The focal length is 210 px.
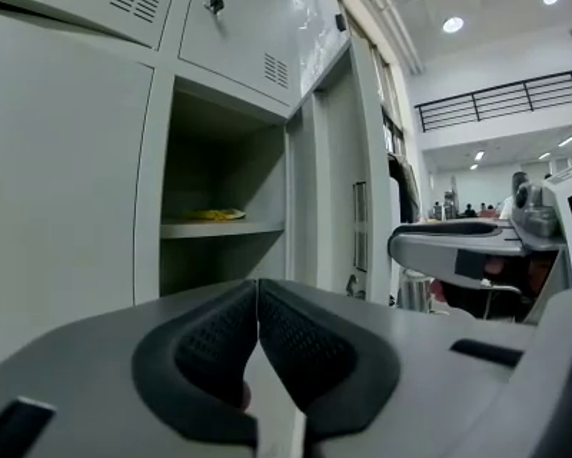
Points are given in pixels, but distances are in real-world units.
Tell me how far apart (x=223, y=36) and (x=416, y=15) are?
6.678 meters

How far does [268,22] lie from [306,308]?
1.782 ft

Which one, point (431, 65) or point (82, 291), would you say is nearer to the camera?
point (82, 291)

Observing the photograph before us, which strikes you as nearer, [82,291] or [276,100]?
[82,291]

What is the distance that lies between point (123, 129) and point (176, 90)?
0.113m

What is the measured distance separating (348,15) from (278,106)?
15.934 ft

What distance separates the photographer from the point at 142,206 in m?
0.218

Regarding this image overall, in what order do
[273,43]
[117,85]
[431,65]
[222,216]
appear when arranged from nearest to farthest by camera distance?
[117,85]
[273,43]
[222,216]
[431,65]

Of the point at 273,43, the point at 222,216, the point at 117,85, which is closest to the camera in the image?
the point at 117,85

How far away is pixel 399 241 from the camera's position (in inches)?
7.13

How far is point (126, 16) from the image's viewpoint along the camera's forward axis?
0.468 ft

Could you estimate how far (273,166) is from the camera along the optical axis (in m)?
0.500

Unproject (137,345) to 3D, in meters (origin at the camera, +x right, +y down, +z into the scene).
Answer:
(-0.039, 0.035, 0.052)

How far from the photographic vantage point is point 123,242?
0.676 feet

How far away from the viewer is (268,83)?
353mm

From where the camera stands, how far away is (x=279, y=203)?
0.502 m

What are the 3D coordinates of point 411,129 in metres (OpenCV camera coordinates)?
(3.030, -2.173, 4.464)

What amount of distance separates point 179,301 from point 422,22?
23.573 ft

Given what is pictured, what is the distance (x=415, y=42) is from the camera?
4181mm

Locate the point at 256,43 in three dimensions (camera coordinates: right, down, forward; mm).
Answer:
(-49, -358, 321)

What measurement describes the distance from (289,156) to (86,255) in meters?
0.367

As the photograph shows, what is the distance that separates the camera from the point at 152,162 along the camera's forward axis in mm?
220

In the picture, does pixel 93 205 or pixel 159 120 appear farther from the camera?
pixel 159 120
